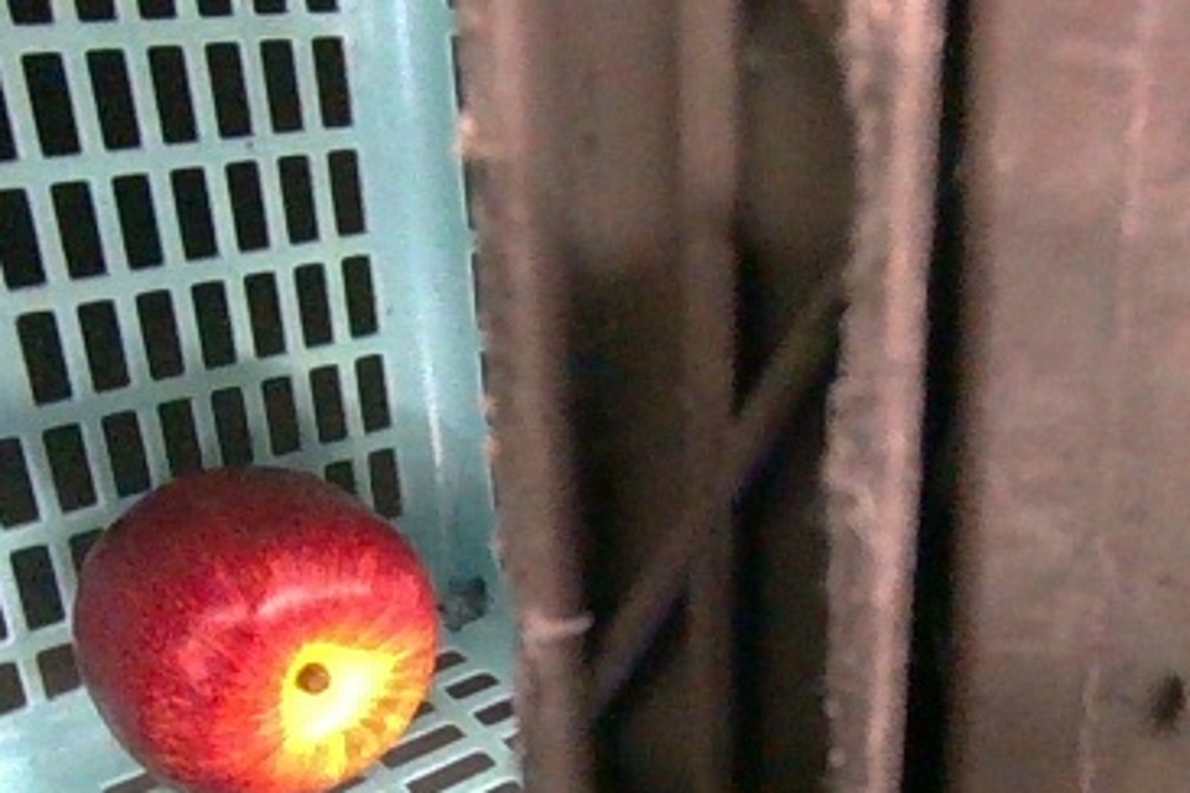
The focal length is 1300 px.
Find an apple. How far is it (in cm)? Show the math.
Location: (261, 632)
Opposite edges: (105, 537), (400, 734)
Apparent span = sqrt((400 - 105)^2 + (734 - 537)^2) = 355 px
Physical span ≈ 7.1 cm
Depth = focal length * physical span / apparent span = 1300 * 7.1 / 355 = 26.0 cm
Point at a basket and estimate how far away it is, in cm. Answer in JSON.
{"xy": [73, 170], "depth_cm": 26.8}
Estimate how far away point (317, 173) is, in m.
0.30
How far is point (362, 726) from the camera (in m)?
0.27
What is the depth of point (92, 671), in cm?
25.9
